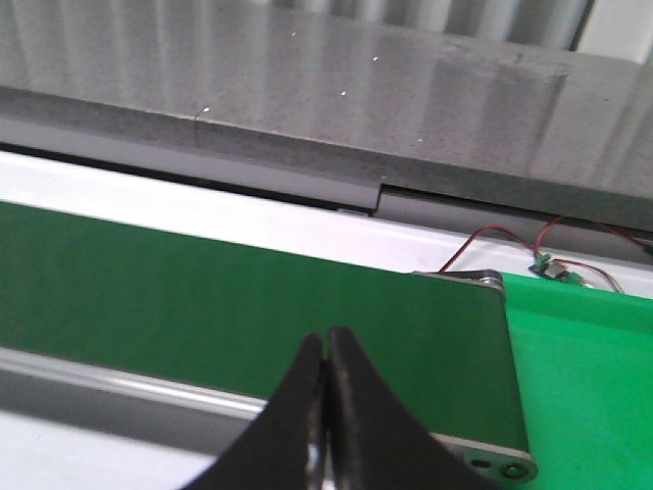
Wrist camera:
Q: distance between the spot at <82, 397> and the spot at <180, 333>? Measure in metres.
0.076 metres
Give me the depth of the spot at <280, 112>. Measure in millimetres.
622 millimetres
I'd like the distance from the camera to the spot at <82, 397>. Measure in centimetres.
34.5 centimetres
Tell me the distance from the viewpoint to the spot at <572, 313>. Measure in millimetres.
493 millimetres
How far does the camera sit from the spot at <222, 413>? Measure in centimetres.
32.4 centimetres
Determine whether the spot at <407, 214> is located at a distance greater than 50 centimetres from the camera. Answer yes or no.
yes
